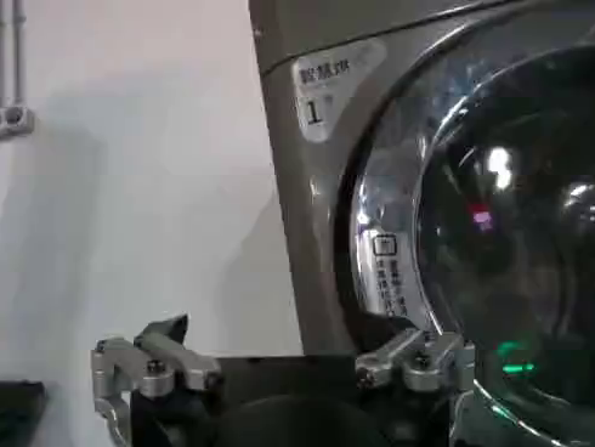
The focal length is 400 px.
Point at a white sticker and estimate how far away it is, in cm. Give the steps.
Position in the image: (330, 72)
Edges: (299, 59), (352, 96)
Size in pixels = sqrt((352 - 299)**2 + (96 - 59)**2) = 65 px
Actual size ~ 8.8 cm
Distance from the camera = focal length * actual size / size in pixels = 400 * 8.8 / 65 = 54.2 cm
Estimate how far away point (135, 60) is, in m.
1.488
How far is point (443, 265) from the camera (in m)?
0.460
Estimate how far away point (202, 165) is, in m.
1.361
